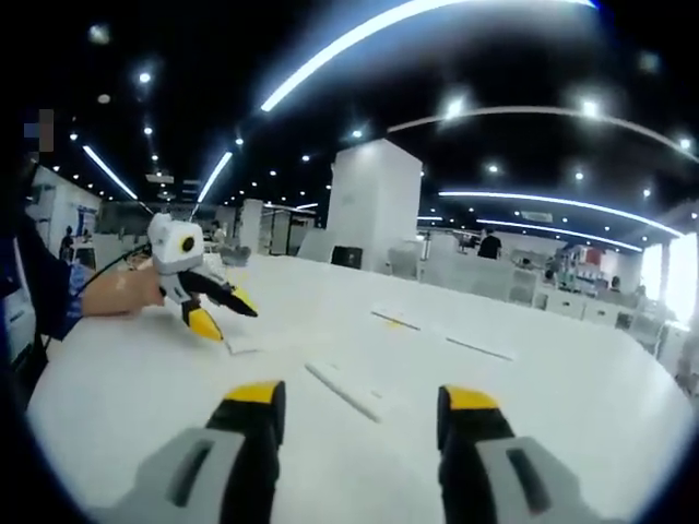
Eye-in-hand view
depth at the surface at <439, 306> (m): 0.534
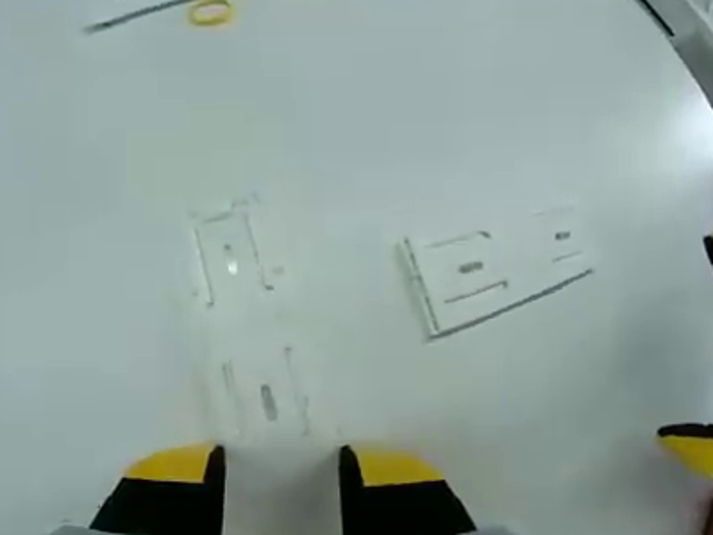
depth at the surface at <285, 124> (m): 0.140
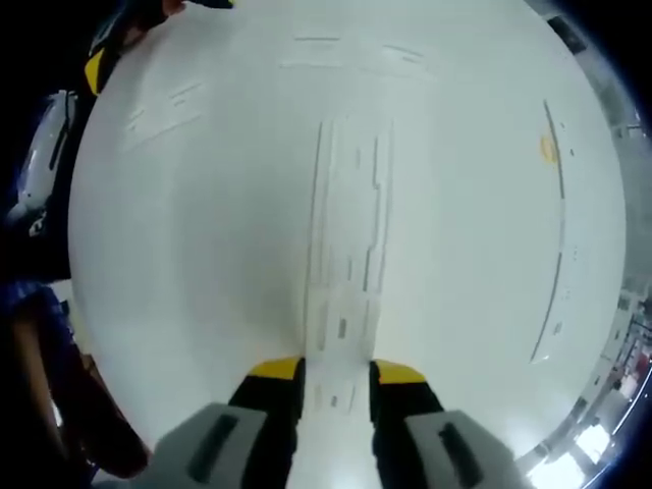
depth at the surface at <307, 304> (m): 0.115
